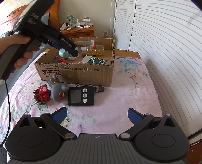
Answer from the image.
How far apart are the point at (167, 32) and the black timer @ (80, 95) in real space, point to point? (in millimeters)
451 mm

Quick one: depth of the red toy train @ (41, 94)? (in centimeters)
23.3 cm

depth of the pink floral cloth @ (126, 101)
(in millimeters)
248 mm

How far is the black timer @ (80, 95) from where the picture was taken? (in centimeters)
24.4 cm

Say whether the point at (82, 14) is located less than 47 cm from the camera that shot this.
no

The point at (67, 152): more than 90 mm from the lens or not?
no

